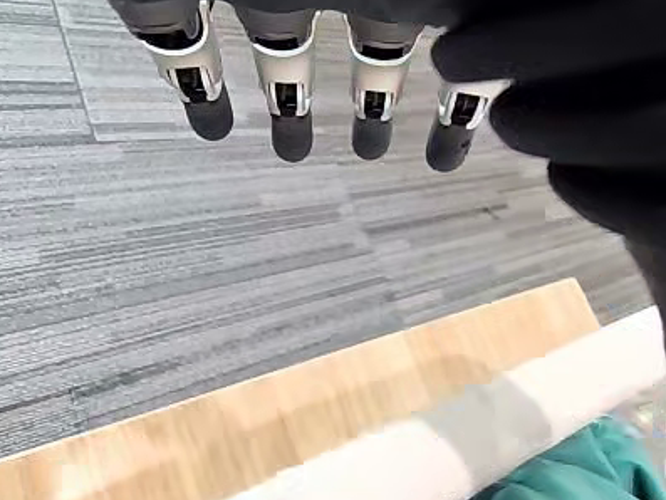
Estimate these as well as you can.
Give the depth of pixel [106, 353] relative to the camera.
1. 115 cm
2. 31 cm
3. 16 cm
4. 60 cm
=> 4.
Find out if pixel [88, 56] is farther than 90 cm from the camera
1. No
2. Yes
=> 1.
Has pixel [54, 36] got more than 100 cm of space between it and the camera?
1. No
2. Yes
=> 1.
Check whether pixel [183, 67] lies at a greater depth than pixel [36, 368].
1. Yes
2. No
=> 2.
